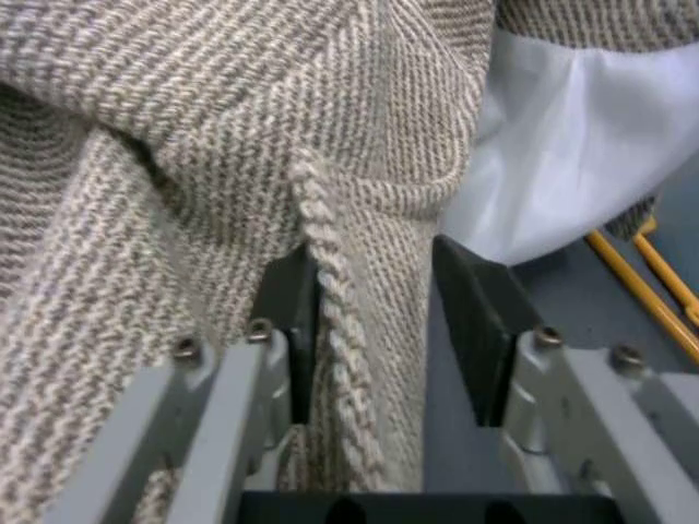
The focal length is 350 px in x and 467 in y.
> So how far away from us is the point at (506, 316) in this picture?
about 0.100 metres
> So how far away from us is the point at (184, 161) in this picture?
about 0.116 metres
> So how far away from us is the point at (406, 85) in this picture?
about 0.155 metres
> So how far away from us is the point at (163, 22) in this picture?
about 0.115 metres
